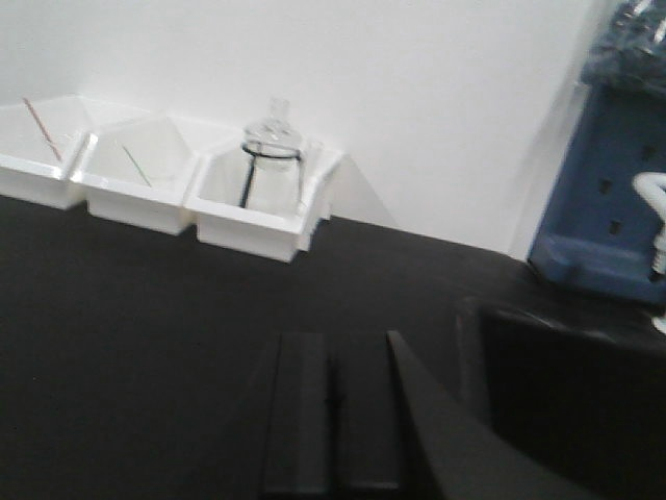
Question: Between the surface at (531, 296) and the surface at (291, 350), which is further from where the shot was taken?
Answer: the surface at (531, 296)

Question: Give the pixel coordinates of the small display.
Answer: can't see any small display

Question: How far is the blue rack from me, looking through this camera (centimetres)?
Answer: 73.2 centimetres

